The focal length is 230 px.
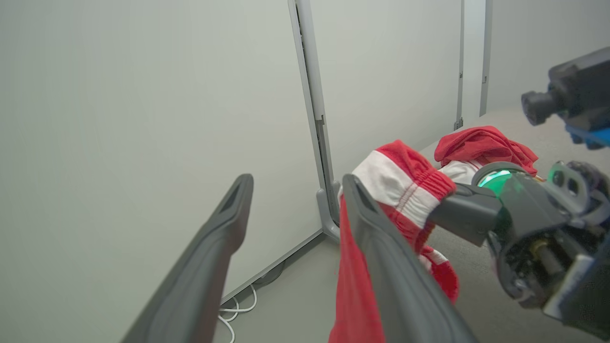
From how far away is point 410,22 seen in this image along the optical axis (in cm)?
97.4

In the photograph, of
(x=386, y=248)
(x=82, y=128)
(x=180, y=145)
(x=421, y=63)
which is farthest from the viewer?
(x=421, y=63)

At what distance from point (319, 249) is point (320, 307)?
0.793ft

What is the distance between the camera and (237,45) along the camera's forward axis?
587 mm

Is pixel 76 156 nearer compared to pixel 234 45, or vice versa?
pixel 76 156

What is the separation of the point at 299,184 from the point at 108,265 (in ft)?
1.789

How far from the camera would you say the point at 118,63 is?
0.454 m

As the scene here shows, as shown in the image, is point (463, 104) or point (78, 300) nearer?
point (78, 300)

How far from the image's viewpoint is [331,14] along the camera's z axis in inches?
28.87

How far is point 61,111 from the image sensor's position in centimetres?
41.6

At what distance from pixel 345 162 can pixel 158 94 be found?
66.0 centimetres

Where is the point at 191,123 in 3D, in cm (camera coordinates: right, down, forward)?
(-27.4, -9.9, 56.2)

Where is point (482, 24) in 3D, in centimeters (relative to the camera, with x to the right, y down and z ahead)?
(93.3, -73.6, 117.8)

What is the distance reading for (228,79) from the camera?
0.593m

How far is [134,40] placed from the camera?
46.1cm

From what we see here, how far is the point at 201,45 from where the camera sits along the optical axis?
0.538 meters

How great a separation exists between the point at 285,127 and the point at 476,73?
1259mm

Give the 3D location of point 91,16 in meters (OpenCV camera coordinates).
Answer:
(-0.402, -0.280, 0.414)

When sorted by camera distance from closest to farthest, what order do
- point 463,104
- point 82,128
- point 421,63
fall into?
point 82,128
point 421,63
point 463,104

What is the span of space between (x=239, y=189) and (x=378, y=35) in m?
0.978

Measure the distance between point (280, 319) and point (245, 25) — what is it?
32.43 inches

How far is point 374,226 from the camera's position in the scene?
72mm
